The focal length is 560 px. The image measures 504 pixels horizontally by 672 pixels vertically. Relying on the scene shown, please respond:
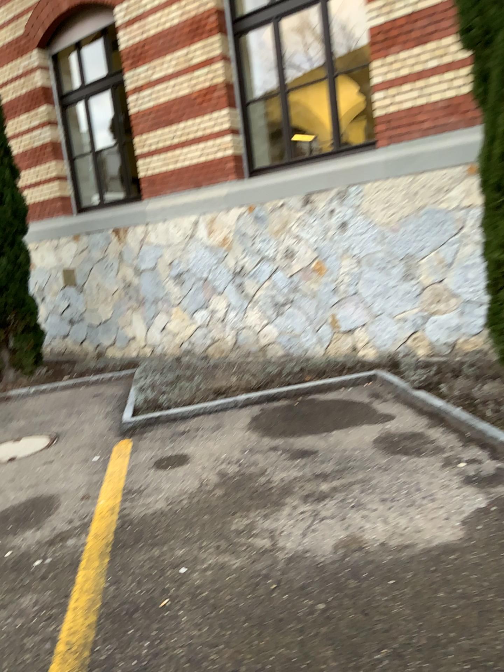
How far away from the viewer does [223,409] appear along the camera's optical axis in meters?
4.78

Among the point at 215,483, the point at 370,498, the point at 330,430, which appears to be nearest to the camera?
the point at 370,498

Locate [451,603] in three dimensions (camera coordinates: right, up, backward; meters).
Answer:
(0.72, -0.99, -2.00)

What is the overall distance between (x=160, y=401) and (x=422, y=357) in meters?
2.31

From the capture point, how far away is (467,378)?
3.88 metres

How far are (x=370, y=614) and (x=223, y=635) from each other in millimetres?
537

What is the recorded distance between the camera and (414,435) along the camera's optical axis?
359cm

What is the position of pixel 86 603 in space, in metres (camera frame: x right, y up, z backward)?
(-0.69, -1.16, -2.35)

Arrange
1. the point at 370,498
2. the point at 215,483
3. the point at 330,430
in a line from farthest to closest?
the point at 330,430 → the point at 215,483 → the point at 370,498

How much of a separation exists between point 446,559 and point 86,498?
7.19 ft

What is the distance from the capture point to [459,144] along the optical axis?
4.91 m

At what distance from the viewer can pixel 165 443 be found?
4.21 metres

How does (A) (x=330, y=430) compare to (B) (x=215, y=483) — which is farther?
(A) (x=330, y=430)

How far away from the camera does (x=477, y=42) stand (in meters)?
3.17

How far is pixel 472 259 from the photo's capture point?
467 centimetres

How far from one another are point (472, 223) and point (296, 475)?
8.93ft

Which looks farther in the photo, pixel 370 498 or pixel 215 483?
pixel 215 483

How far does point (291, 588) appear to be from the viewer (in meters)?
2.25

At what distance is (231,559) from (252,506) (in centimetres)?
48

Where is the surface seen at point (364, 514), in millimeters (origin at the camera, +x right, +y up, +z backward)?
(557, -908, -2713)

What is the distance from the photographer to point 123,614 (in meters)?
2.24

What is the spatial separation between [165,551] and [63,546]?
619 millimetres
